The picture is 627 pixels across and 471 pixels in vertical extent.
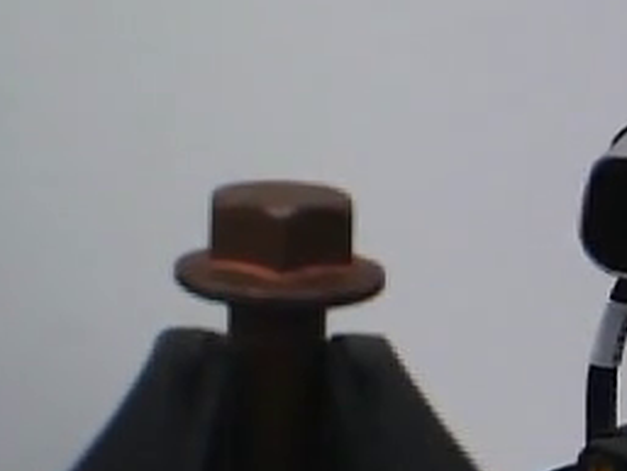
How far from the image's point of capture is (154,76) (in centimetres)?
84.8

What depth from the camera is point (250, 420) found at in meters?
0.116

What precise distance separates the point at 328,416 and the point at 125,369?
830 millimetres

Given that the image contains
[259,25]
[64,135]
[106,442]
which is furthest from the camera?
[64,135]

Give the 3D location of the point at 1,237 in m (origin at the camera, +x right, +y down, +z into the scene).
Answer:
(-0.248, 0.002, 0.952)

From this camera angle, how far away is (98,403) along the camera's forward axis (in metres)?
0.938

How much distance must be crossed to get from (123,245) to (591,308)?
348 millimetres

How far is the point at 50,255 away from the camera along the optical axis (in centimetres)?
93.1

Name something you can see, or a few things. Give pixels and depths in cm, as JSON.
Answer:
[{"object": "copper-coloured bolt", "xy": [276, 272], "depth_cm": 11.2}]

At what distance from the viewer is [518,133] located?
2.394ft

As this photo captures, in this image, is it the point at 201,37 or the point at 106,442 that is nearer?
the point at 106,442

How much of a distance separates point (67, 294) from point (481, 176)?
1.165ft

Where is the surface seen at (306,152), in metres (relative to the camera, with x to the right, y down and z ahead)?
(-0.005, -0.055, 0.804)

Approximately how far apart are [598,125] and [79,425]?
475 mm

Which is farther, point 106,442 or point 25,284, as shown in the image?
point 25,284

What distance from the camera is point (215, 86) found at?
0.826 metres

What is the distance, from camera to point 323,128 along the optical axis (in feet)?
2.603

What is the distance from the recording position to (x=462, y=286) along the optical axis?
772mm
